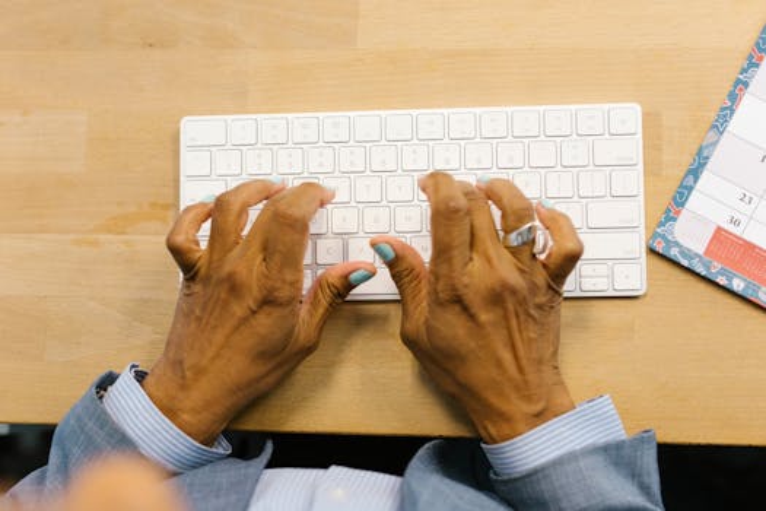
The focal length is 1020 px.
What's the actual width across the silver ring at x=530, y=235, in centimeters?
1.8
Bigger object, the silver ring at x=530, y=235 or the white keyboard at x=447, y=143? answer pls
white keyboard
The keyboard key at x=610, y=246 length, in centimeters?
3.4
